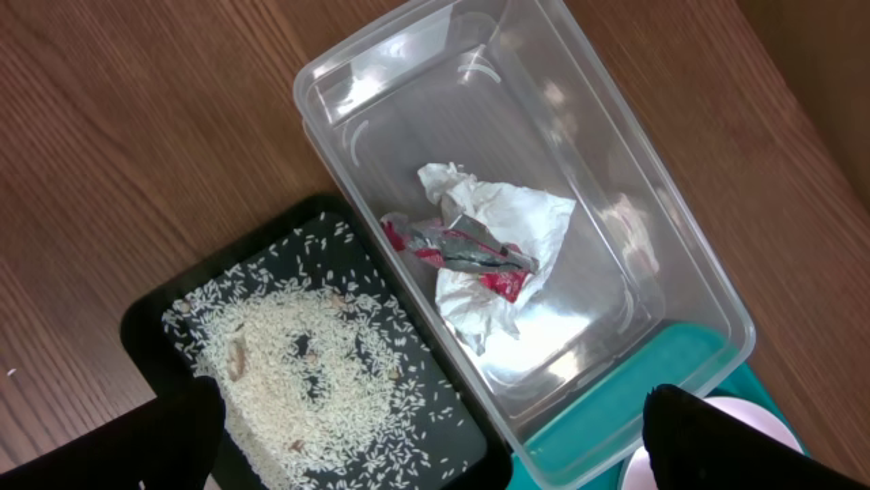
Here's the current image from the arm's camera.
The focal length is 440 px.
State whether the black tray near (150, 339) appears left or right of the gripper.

Left.

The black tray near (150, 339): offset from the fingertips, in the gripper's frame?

Left 22.2 centimetres, down 14.2 centimetres, forward 20.2 centimetres.

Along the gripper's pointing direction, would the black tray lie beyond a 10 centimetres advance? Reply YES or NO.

YES.

